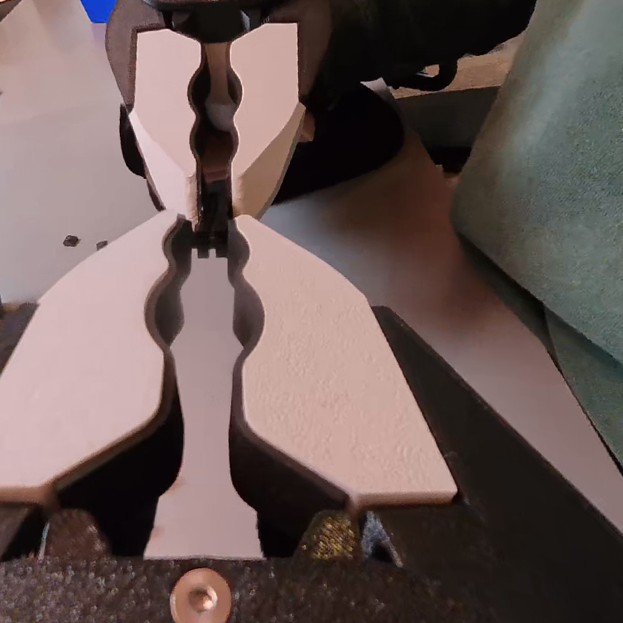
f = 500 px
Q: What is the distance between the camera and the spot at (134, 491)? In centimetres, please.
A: 7.0
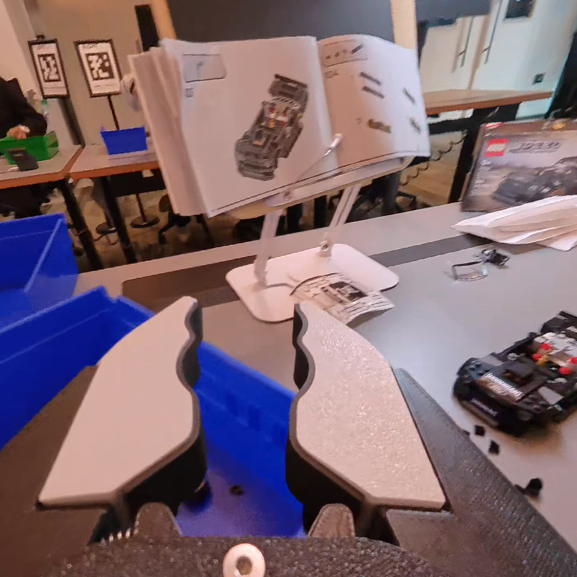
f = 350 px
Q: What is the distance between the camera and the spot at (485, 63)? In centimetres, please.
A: 521.5
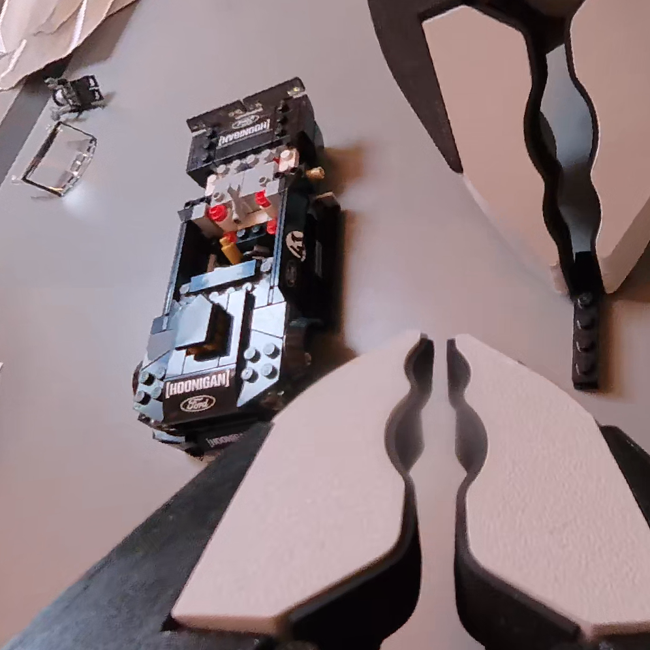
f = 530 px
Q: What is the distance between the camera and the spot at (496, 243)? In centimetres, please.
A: 20.0
